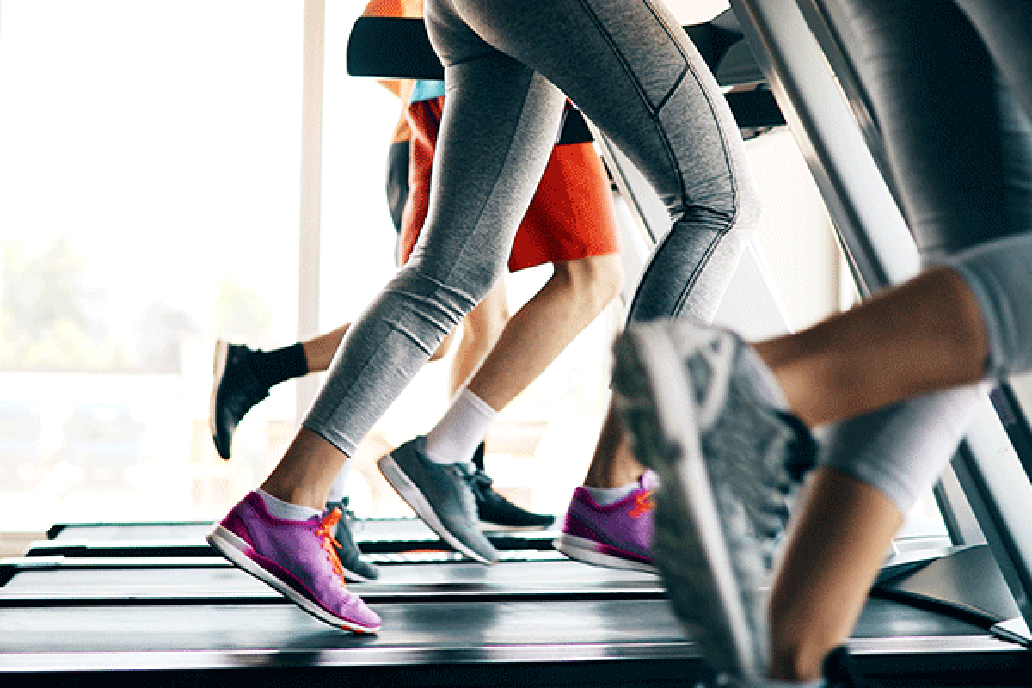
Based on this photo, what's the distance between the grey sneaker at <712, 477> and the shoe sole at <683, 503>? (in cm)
Just about 3.2 cm.
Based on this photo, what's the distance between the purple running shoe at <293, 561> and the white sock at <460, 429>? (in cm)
Just about 70.7 cm.
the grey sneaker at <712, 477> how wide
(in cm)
Roughly 11.8 cm.
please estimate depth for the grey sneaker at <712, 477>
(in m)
1.015 m.
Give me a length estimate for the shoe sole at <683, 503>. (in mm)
262 mm end to end.
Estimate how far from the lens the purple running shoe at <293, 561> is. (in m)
Roughly 1.560 m from the viewpoint.
